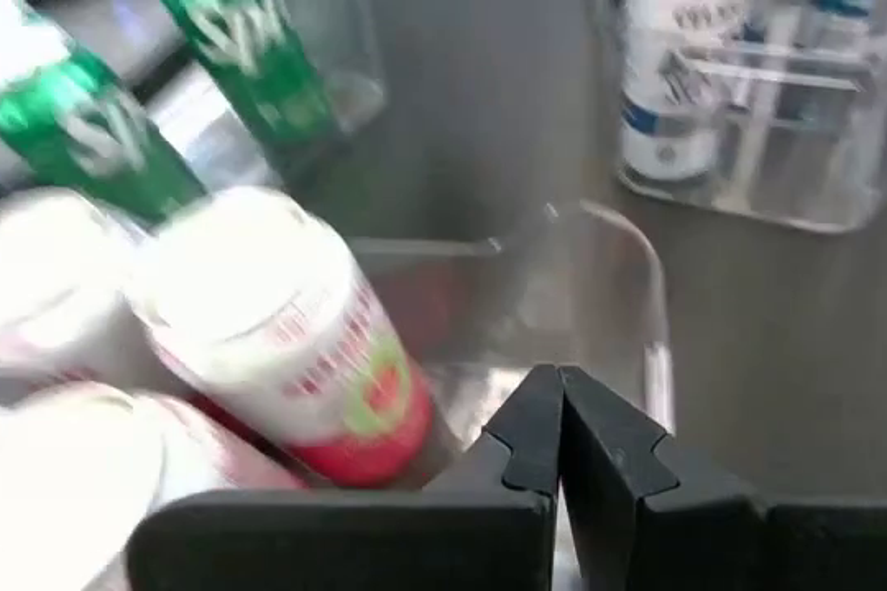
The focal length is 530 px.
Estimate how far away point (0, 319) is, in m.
0.154
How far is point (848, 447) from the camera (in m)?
0.228
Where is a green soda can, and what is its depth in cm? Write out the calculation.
Position in the image: (58, 107)
Edges: (42, 177), (122, 88)
Size in pixels = sqrt((122 - 42)**2 + (177 - 88)**2) = 120 px
True size ~ 6.3 cm
Distance from the camera = focal length * true size / size in pixels = 530 * 6.3 / 120 = 27.8 cm
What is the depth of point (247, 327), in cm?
15.3
